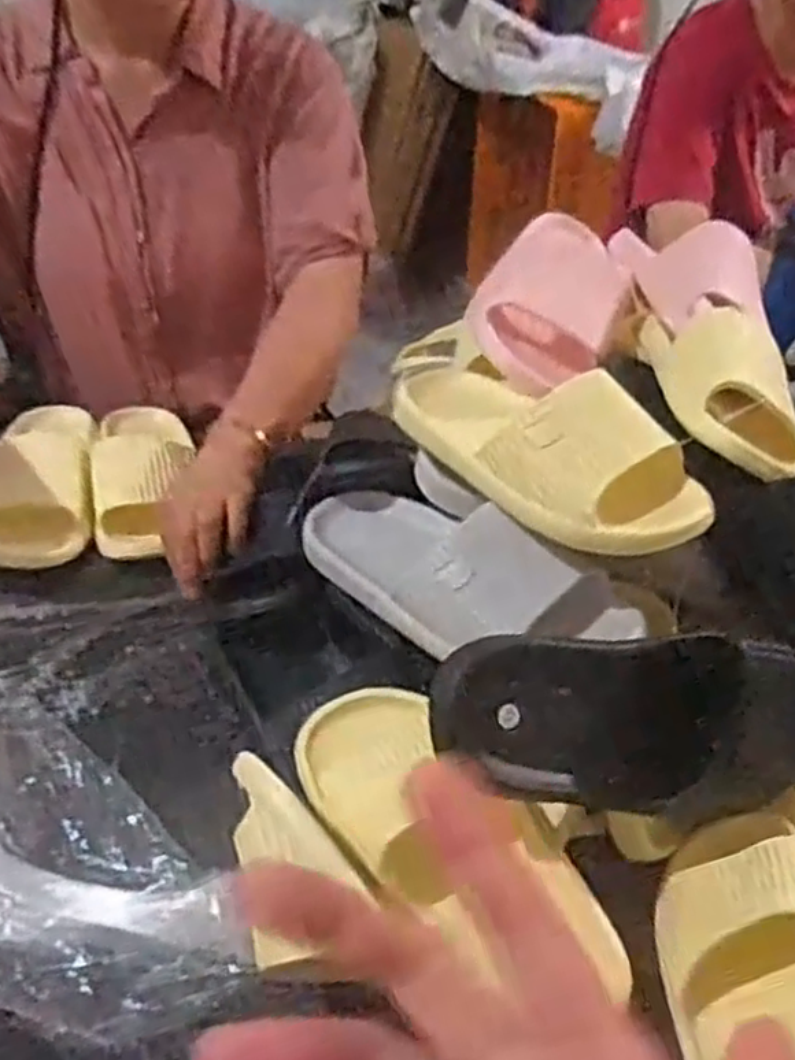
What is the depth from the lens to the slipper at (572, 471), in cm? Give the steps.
Edge pixels: (432, 367), (677, 548)
Real size across the view ~ 20.0 cm
Size in the image = sqrt((677 - 432)**2 + (548 - 367)**2) = 305 px
Focal length ~ 940 px
Distance = focal length * real size / size in the image = 940 * 20.0 / 305 = 61.6 cm
